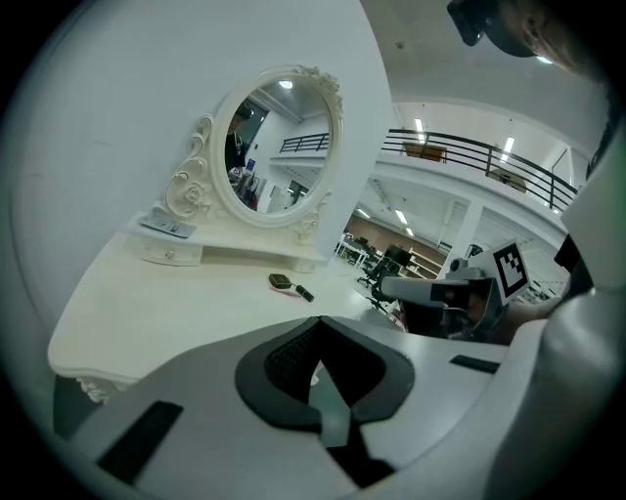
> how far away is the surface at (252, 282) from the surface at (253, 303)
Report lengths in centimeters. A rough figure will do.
Approx. 10 cm
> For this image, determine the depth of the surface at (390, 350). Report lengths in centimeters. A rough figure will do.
Approx. 6 cm
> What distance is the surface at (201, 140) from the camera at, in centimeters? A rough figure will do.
Approx. 31 cm
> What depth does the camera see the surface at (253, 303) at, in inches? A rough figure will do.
Approx. 14 in
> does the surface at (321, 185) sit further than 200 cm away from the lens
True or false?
False
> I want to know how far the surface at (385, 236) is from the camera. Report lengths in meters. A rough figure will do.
Approx. 4.85 m
